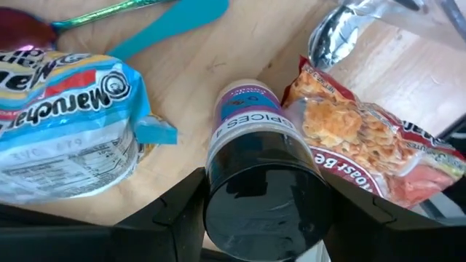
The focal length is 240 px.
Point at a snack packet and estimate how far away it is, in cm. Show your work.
Location: (371, 148)
Edges: (284, 96), (441, 190)
Span in pixels = √((441 − 284)² + (190 − 96)²) = 183 px
True span ≈ 12.1 cm
Depth = focal length × true span ÷ span in pixels = 240 × 12.1 ÷ 183 = 15.9 cm
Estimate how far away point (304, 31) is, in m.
0.17
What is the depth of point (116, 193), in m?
0.22
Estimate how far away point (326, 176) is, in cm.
9.2
